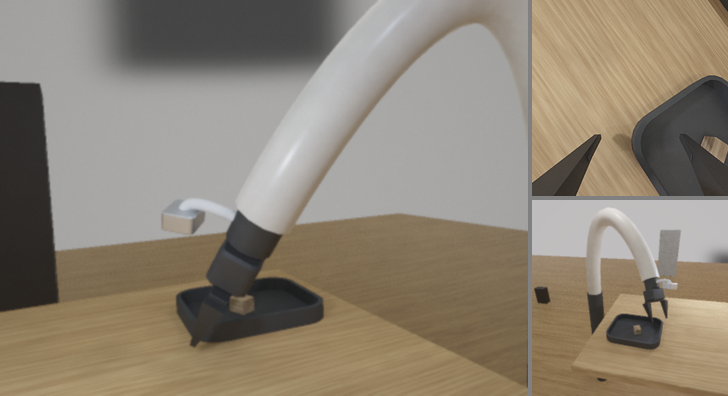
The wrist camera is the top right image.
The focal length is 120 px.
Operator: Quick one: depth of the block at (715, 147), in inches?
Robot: Approx. 5.4 in.
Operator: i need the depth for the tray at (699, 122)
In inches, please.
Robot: Approx. 6.5 in.
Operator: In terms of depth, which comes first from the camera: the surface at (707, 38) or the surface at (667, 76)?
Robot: The surface at (667, 76).
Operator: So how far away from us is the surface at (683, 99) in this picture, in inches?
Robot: Approx. 6.7 in.
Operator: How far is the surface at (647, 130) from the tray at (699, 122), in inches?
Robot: Approx. 3.3 in.
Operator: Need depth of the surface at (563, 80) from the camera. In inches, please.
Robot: Approx. 6.3 in.
